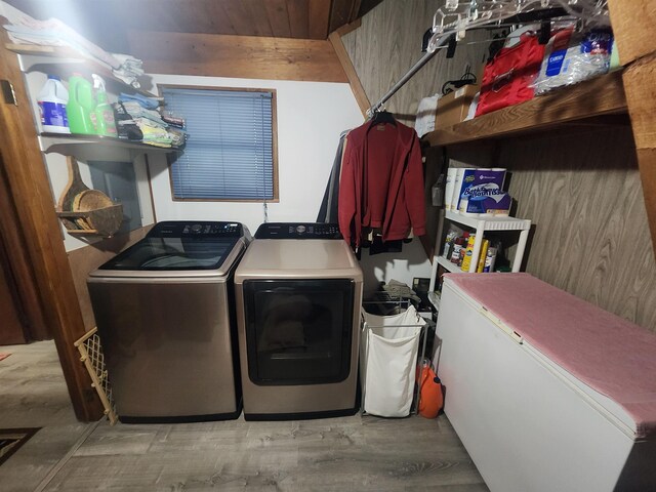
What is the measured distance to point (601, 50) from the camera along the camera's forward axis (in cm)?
78

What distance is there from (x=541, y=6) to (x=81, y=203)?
206 centimetres

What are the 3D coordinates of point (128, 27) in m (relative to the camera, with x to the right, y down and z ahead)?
(-1.32, -1.45, 1.69)

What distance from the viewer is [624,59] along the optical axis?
42 cm

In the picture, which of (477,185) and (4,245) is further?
(4,245)

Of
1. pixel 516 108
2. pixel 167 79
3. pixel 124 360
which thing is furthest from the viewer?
pixel 167 79

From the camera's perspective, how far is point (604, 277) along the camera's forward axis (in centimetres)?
115

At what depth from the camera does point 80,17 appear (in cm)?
142

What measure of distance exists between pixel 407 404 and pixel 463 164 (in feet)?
5.67

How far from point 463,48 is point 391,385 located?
235cm

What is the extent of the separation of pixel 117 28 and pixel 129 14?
0.20 metres

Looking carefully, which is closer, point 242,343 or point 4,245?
point 242,343

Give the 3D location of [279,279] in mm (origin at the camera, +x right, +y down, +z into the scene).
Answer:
(-238, 163, 1247)

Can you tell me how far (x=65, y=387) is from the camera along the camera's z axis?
1678mm

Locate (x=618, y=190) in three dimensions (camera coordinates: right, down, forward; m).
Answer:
(1.25, -0.24, 1.10)

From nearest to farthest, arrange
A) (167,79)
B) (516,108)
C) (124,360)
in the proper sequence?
(516,108), (124,360), (167,79)

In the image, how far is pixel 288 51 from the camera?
5.98 ft

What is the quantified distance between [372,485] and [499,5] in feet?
6.36

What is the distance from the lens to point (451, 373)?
1385mm

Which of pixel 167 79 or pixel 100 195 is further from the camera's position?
pixel 167 79

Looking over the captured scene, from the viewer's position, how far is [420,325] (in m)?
1.44

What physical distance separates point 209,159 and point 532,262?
2.32m

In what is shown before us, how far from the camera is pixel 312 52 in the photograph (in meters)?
1.84
